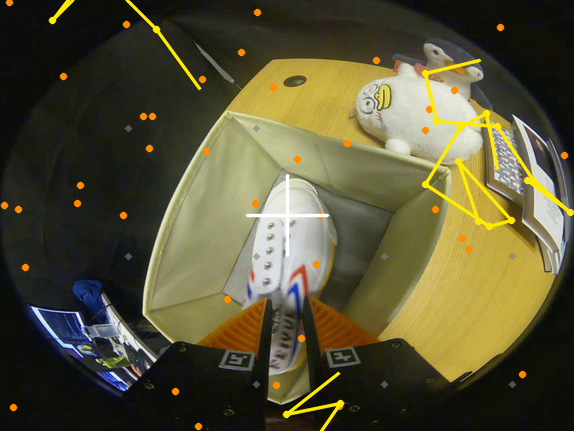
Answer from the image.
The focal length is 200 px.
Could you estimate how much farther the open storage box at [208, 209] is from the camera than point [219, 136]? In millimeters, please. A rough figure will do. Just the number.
32
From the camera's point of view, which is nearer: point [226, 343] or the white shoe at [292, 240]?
point [226, 343]
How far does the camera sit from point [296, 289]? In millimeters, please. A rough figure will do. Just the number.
142
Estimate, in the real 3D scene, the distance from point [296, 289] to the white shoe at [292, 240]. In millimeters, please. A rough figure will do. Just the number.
45
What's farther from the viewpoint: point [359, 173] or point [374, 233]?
point [374, 233]
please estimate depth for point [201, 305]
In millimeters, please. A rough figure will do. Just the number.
229
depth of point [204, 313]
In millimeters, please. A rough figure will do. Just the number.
216
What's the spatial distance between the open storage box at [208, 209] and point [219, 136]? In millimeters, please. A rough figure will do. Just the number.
85
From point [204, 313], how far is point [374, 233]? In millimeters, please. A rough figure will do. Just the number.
260
